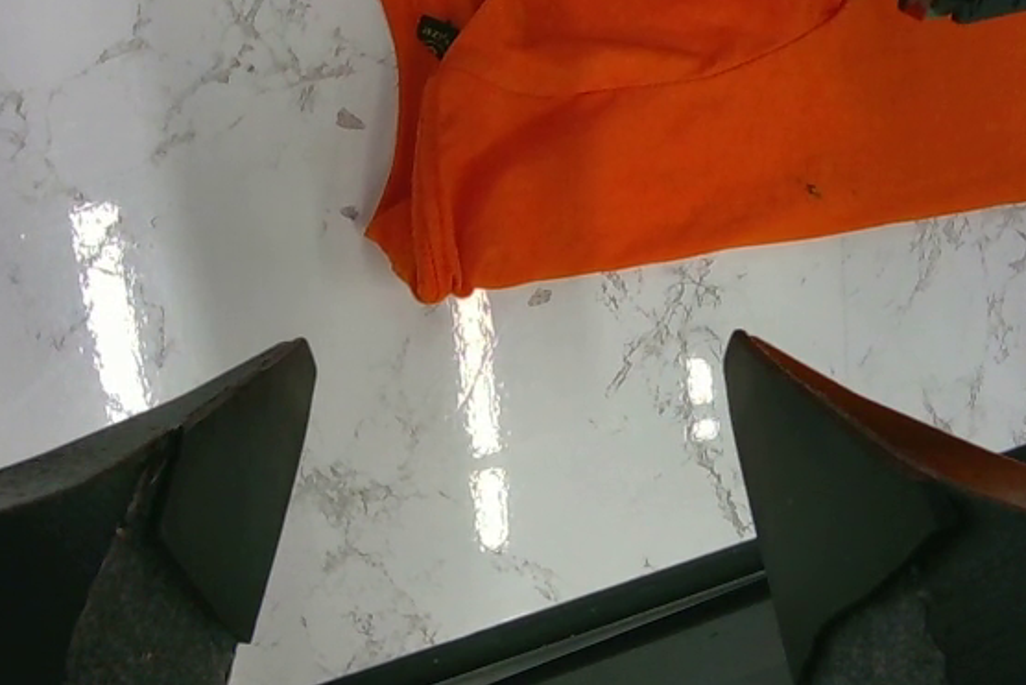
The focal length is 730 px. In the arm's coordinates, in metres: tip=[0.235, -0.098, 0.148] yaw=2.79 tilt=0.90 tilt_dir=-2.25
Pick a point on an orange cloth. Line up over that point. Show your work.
Orange cloth: pixel (674, 80)
Spot straight below the gripper: (385, 297)
Error right in the picture ≈ 0.121 m
Error up in the picture ≈ 0.088 m
Picture right, in the arm's axes = (cos(yaw), sin(yaw)) = (cos(2.79), sin(2.79)) = (-0.939, 0.344)
Picture up, in the arm's axes = (-sin(yaw), cos(yaw)) = (-0.344, -0.939)
Move = error right × picture right + error up × picture up = 0.121 × (-0.939, 0.344) + 0.088 × (-0.344, -0.939) = (-0.144, -0.041) m
Target = tip + move = (0.235, -0.098) + (-0.144, -0.041) = (0.091, -0.139) m
Length of the move = √((-0.144)² + (-0.041)²) = 0.150 m
Lined up before the move (within 0.02 m)? 0.150 ≥ 0.02, so no
